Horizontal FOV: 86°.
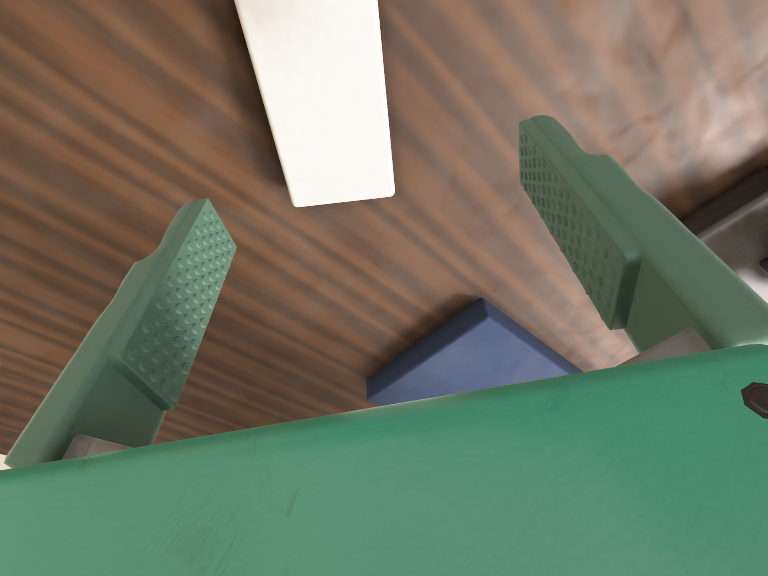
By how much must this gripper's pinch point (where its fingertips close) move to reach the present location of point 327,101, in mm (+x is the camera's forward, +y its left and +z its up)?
(58, 21, 57)

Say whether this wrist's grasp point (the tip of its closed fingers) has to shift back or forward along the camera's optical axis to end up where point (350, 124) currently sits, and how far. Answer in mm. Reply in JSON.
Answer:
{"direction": "forward", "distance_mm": 65}

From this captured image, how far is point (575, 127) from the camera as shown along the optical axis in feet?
0.775

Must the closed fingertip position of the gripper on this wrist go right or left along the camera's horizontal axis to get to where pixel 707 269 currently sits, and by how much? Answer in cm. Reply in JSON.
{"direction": "right", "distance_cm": 6.1}

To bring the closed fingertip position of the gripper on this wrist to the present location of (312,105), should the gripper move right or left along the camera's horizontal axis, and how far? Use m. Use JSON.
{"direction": "left", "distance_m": 0.028}

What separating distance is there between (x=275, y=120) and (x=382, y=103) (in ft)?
0.176

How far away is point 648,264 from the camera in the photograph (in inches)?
2.96

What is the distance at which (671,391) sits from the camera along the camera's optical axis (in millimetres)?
43

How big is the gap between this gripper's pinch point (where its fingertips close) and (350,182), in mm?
91

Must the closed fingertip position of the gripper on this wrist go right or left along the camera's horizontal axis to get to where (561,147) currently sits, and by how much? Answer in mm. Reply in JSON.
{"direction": "right", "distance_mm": 54}

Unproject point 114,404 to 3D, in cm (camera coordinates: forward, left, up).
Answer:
(9.0, 5.9, -2.5)

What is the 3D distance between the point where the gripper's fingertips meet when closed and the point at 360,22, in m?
0.089

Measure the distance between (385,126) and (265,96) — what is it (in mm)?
59

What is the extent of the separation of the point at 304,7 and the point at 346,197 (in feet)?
0.300

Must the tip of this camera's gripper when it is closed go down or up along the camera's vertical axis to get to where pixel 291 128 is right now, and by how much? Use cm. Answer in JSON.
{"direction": "up", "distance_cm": 4.7}

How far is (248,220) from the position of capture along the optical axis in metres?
0.267

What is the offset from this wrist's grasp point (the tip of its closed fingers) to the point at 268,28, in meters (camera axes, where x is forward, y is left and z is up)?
(0.036, 0.043, 0.079)

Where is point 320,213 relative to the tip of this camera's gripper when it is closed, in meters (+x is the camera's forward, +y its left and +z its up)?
(0.124, 0.034, 0.014)

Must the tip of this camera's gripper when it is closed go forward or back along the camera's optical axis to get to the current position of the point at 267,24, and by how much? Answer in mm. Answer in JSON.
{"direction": "forward", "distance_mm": 35}

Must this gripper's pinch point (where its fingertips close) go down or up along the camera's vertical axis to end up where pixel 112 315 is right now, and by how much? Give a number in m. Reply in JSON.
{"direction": "down", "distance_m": 0.040}
